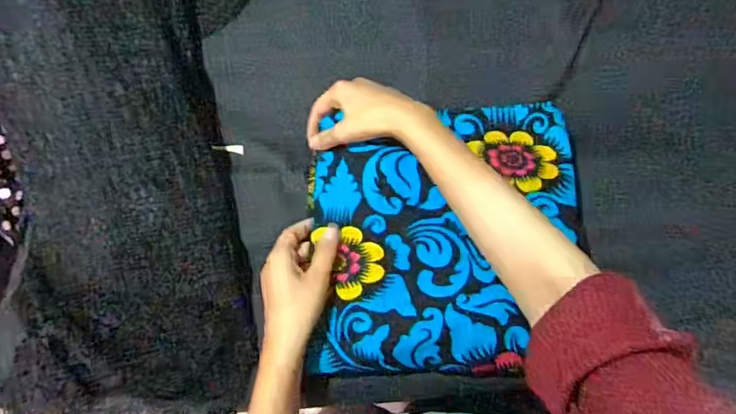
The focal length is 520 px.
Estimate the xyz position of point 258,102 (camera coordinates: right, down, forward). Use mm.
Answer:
(-133, -128, 639)

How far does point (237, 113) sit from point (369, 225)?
9.56 inches

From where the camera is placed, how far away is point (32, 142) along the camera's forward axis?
18.19 inches

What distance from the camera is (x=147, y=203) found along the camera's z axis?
482mm

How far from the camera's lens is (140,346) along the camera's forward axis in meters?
0.462

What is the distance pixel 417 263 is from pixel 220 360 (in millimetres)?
204

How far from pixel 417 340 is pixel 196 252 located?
0.724 feet

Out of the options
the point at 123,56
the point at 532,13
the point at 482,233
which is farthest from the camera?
the point at 532,13

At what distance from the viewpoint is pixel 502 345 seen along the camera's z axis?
1.472 ft

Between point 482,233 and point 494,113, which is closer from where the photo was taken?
point 482,233

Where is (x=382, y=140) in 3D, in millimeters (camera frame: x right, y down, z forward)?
(14, -65, 512)

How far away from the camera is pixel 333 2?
0.647 m

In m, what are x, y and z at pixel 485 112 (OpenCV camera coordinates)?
(0.121, -0.097, 0.536)

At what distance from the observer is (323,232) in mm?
488

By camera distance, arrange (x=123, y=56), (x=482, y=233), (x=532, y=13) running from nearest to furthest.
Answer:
(x=482, y=233) < (x=123, y=56) < (x=532, y=13)

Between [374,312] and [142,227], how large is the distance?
0.225 metres

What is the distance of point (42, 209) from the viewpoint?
1.500 ft

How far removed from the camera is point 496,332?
44.9 centimetres

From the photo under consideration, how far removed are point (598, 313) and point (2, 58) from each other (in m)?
0.536

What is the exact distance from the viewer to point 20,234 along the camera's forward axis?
1.728ft

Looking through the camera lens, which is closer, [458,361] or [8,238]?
[458,361]

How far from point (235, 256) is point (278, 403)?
0.501 feet

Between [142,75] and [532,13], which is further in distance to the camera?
[532,13]
